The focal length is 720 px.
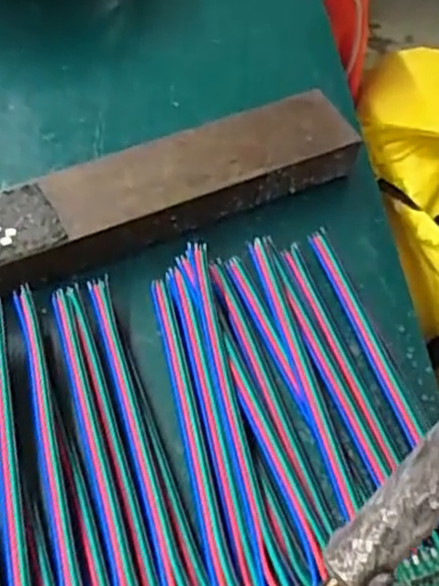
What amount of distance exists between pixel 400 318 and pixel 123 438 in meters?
0.094

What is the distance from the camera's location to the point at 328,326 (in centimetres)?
22.2

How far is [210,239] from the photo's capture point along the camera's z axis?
0.240 m

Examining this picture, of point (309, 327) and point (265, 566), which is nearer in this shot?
point (265, 566)

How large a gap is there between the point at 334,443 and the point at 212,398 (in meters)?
0.036

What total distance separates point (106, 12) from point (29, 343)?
7.44 inches

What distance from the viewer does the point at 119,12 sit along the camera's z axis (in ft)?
1.067

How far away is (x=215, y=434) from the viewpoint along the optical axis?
202 millimetres

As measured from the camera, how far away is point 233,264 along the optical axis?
0.228 m

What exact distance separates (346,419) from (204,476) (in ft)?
0.145

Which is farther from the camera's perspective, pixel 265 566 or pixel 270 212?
pixel 270 212

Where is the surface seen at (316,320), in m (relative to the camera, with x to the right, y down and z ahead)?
(0.029, 0.008, 0.222)

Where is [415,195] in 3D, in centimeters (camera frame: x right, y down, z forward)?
(26.3, -13.2, 99.9)

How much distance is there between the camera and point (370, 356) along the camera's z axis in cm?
22.0

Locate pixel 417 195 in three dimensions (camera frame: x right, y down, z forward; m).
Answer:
(0.265, -0.131, 0.998)

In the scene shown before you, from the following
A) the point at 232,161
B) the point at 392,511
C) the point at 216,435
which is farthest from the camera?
the point at 232,161

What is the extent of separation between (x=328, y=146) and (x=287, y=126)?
0.051 feet

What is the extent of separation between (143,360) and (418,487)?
9.0 centimetres

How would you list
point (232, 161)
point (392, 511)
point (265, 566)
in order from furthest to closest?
point (232, 161) > point (265, 566) > point (392, 511)

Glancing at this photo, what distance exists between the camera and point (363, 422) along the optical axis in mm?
208

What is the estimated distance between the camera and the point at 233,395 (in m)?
0.207

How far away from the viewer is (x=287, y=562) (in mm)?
182
